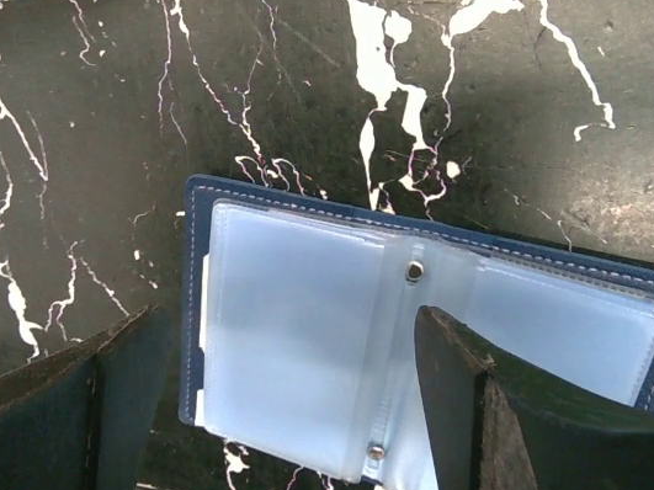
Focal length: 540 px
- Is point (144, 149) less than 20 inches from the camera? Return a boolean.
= True
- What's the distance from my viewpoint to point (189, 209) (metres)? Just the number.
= 0.186
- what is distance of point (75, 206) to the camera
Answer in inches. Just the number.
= 8.0
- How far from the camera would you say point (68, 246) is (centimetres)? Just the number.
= 21.0
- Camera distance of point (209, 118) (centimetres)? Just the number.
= 17.7
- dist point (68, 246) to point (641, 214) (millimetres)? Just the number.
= 200
